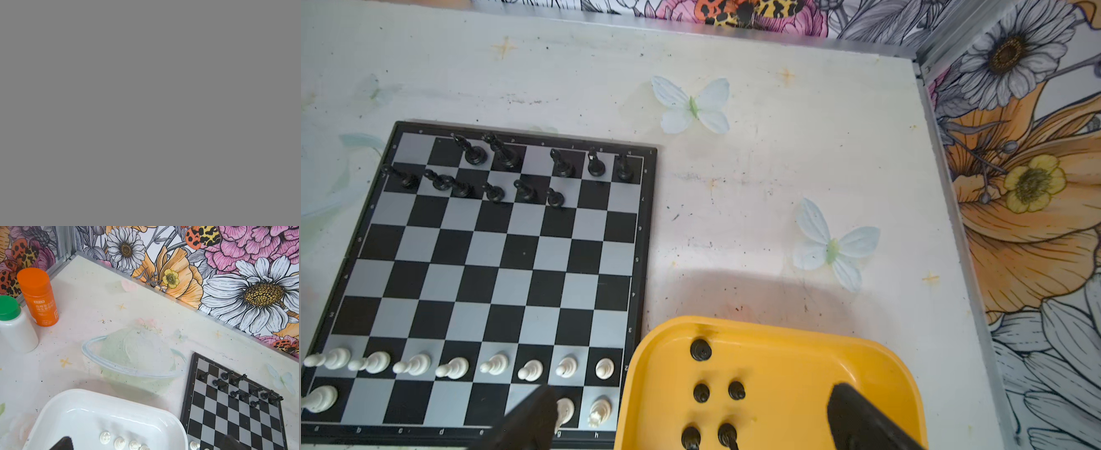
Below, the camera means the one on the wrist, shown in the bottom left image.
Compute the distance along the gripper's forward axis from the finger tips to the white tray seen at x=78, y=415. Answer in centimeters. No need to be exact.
17 cm
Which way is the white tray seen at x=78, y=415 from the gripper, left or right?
left
